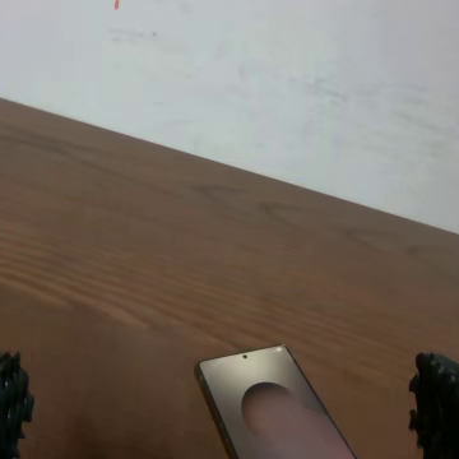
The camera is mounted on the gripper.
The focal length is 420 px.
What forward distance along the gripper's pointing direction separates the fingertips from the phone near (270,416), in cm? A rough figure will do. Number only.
12
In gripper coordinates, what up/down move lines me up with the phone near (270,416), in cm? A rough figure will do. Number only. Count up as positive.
-15
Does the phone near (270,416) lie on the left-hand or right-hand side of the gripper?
right
